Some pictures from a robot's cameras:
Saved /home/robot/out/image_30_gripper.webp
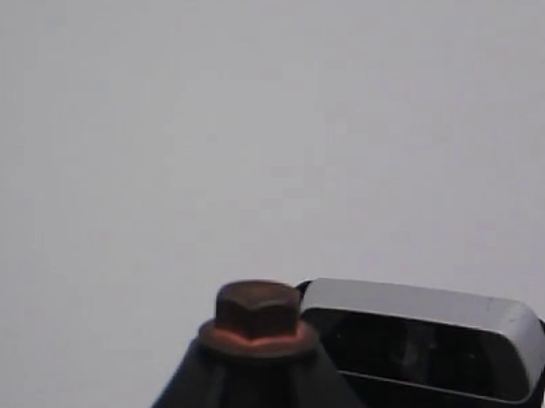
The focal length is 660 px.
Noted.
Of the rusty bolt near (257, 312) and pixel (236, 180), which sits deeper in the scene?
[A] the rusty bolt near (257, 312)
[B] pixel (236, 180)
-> [B] pixel (236, 180)
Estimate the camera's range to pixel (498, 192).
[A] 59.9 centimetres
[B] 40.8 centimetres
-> [A] 59.9 centimetres
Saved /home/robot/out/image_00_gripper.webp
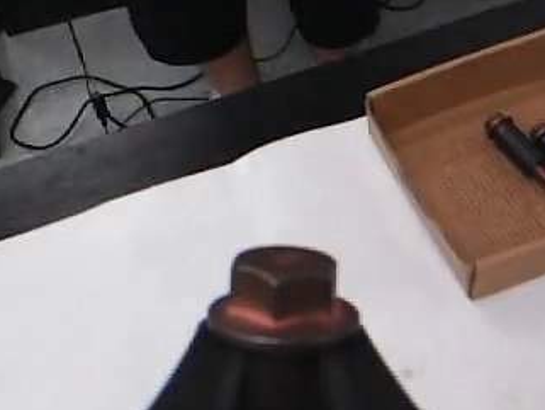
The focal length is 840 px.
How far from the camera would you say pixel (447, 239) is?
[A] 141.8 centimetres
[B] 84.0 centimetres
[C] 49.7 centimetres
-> [C] 49.7 centimetres
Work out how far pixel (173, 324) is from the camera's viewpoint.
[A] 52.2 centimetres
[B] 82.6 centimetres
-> [A] 52.2 centimetres
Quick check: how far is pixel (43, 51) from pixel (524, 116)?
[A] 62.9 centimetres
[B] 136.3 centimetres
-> [B] 136.3 centimetres
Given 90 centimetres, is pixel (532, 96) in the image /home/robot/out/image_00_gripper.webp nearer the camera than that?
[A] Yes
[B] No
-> [A] Yes
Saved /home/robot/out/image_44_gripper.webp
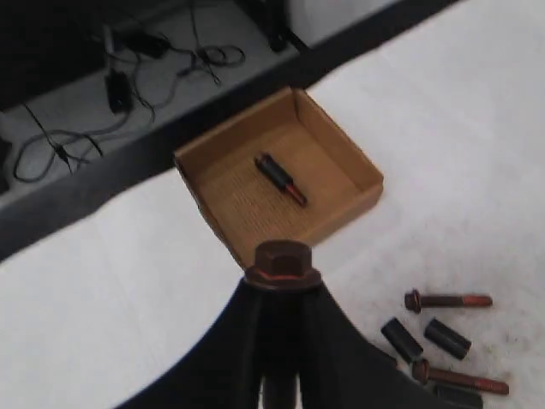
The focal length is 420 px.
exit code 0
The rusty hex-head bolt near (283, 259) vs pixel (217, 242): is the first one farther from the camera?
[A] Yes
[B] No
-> [B] No
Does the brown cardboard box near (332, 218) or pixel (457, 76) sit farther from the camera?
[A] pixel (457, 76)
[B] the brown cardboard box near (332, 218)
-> [A] pixel (457, 76)
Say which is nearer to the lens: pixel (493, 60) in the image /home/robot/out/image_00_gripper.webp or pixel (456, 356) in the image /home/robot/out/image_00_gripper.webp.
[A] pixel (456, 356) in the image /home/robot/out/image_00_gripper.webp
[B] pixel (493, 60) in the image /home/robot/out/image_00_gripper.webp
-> [A] pixel (456, 356) in the image /home/robot/out/image_00_gripper.webp
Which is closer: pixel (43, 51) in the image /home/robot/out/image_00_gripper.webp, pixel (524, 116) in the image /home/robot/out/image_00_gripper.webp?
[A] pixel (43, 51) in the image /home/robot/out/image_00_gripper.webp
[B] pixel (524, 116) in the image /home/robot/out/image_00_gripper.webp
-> [B] pixel (524, 116) in the image /home/robot/out/image_00_gripper.webp
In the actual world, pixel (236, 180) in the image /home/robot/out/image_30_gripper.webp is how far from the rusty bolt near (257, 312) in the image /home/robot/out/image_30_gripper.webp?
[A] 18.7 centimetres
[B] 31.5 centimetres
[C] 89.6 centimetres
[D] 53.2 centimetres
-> [D] 53.2 centimetres
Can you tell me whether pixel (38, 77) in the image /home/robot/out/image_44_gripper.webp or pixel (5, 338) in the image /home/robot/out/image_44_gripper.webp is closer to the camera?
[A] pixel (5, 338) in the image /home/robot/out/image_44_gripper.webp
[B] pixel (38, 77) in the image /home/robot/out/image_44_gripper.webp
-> [A] pixel (5, 338) in the image /home/robot/out/image_44_gripper.webp
